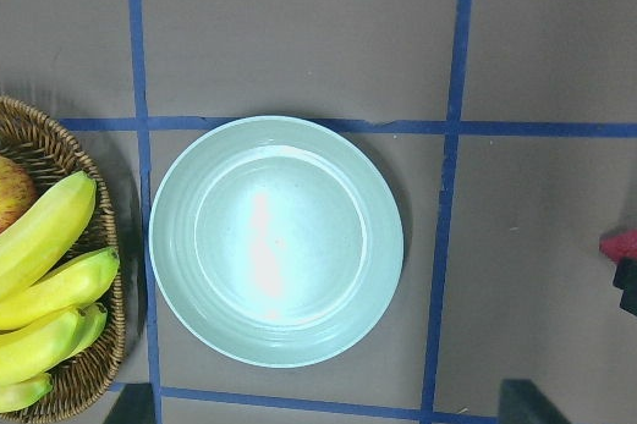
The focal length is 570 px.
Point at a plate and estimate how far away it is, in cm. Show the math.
Pixel: (276, 232)
Edge pixels: (149, 241), (402, 241)
Apparent size = 402 − 149 = 253 px
Physical size ≈ 19.6 cm
Distance from the camera = focal length × physical size / apparent size = 570 × 19.6 / 253 = 44.2 cm
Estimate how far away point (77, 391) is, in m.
0.492
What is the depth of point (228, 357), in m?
0.496
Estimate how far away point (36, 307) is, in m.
0.436
